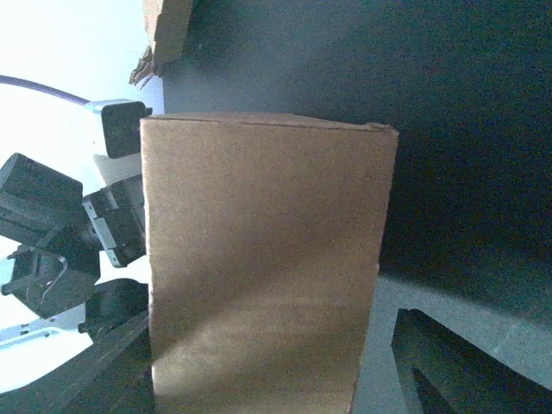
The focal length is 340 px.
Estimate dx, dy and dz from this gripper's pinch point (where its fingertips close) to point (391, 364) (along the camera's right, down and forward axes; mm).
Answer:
(59, 48, 78)

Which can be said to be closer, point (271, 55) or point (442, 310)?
point (442, 310)

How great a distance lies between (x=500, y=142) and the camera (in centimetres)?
11.7

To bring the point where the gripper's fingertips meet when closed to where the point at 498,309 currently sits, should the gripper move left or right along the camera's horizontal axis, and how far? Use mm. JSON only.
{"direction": "right", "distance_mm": 80}

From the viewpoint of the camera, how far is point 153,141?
0.069 metres

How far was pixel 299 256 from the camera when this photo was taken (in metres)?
0.077

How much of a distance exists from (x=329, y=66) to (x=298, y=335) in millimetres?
165

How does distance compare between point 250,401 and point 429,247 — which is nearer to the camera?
point 250,401

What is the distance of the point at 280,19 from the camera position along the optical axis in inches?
9.52

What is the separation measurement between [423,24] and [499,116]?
0.175 ft

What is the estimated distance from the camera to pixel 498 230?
12.0 centimetres

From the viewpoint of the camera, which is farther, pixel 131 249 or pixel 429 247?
pixel 131 249

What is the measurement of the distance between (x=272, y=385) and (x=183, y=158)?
60mm

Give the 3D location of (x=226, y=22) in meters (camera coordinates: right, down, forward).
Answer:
(-0.046, -0.186, 0.336)

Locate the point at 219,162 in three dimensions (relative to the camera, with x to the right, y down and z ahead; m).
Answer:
(-0.011, -0.009, 0.070)

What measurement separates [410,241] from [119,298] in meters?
0.395

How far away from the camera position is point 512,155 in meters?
0.114

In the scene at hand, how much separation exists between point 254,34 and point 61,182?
0.217m

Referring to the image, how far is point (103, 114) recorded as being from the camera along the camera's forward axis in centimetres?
25.7

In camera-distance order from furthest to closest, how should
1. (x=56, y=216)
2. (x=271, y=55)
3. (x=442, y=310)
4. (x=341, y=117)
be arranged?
(x=56, y=216), (x=271, y=55), (x=341, y=117), (x=442, y=310)

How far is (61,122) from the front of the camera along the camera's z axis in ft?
2.173

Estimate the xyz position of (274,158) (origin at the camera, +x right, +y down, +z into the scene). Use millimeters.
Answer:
(0, -10, 71)

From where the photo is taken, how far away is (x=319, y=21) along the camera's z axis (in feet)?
0.665

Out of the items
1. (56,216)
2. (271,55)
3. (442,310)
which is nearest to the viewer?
(442,310)

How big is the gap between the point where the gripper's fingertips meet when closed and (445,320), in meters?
0.087

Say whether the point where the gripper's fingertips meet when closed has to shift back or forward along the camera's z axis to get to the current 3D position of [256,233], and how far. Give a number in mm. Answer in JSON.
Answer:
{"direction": "back", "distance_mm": 21}

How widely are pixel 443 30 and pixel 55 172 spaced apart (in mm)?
322
